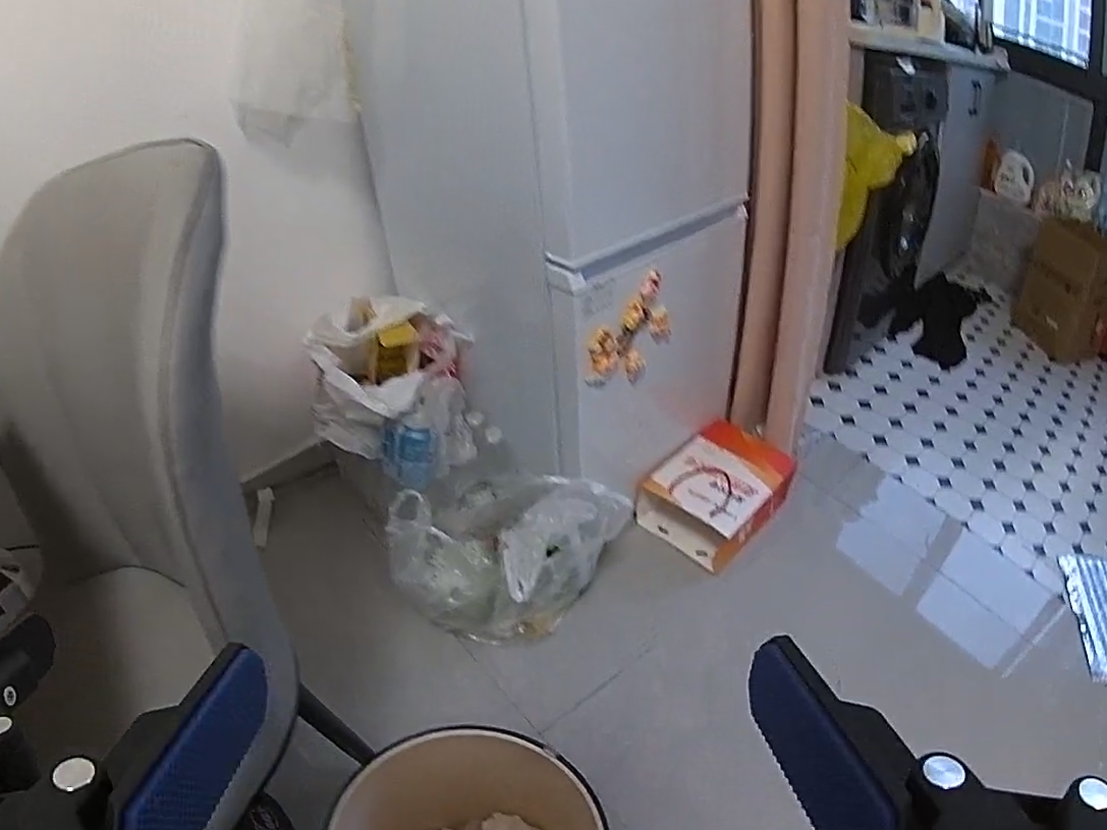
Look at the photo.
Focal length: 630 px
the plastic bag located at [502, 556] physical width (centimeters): 34
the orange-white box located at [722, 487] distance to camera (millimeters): 1122
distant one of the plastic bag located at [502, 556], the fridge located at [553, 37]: plastic bag
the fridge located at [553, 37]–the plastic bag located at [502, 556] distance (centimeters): 73
